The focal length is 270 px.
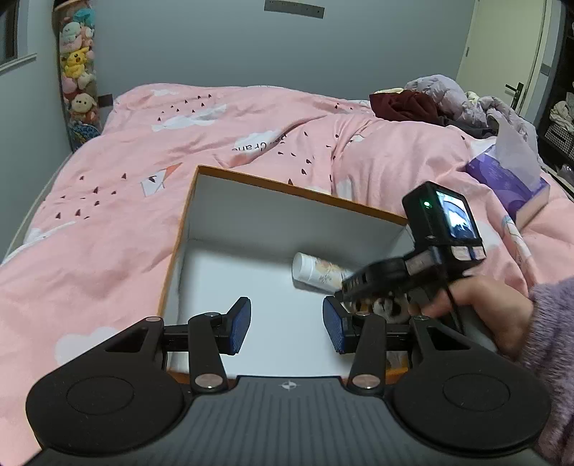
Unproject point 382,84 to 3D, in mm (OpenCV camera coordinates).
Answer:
(790, -1298, 1882)

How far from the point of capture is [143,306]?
25.0cm

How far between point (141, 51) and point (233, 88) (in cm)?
122.6

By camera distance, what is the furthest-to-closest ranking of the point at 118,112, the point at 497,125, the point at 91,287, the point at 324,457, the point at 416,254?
the point at 118,112
the point at 497,125
the point at 91,287
the point at 416,254
the point at 324,457

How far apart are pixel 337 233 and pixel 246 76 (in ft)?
5.812

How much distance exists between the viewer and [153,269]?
28.4cm

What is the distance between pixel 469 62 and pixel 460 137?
2369 mm

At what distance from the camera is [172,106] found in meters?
0.767

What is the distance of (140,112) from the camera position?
717mm

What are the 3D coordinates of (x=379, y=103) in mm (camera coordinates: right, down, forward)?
(279, -413, 712)

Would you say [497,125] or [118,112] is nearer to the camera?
[497,125]

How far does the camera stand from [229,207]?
1.027 feet

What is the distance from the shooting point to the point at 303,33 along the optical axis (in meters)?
1.501

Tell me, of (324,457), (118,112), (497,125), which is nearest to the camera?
(324,457)

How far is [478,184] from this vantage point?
0.352 m

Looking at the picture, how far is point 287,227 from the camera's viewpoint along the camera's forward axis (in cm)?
34.4

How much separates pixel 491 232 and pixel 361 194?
0.232 meters

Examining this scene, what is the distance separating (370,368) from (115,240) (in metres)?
0.316

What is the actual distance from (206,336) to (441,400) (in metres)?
0.074

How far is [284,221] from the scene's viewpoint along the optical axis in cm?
33.7

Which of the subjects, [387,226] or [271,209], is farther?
[387,226]

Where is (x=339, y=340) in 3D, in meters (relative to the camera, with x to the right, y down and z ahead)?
(0.020, 0.041, 0.101)
